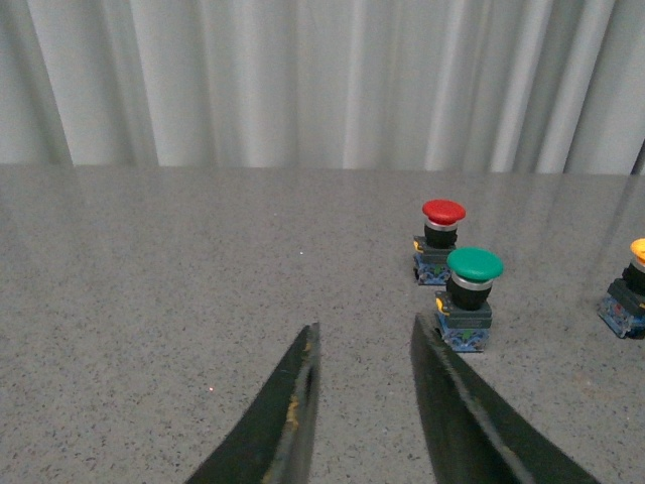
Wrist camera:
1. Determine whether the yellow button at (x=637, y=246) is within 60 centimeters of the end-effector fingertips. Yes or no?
Yes
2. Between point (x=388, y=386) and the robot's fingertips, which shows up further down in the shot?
Point (x=388, y=386)
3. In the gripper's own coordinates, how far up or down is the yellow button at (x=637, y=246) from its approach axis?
Down: 7.8 centimeters
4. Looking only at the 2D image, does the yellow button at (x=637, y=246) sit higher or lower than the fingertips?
Higher
